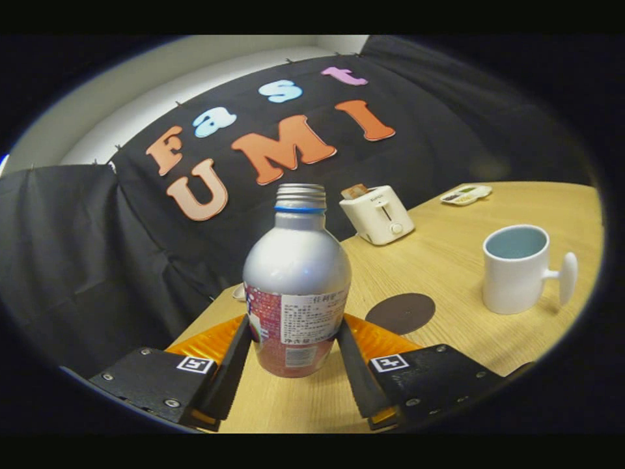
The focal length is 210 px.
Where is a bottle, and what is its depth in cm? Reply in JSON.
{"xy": [297, 266], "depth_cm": 9.9}
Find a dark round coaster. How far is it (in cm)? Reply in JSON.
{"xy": [402, 313], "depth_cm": 25.9}
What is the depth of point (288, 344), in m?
0.111
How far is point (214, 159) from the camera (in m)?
0.825
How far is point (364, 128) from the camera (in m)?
0.670
